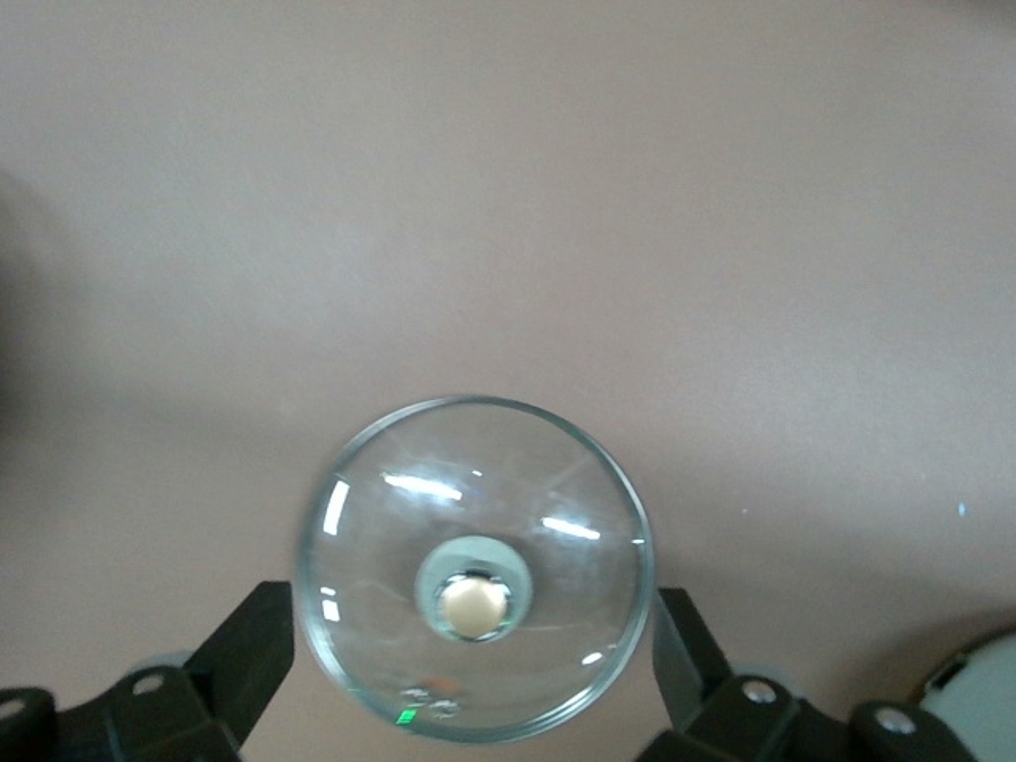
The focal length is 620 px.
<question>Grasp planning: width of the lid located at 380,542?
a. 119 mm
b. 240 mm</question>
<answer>b. 240 mm</answer>
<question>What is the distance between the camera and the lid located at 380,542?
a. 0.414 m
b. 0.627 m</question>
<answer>a. 0.414 m</answer>
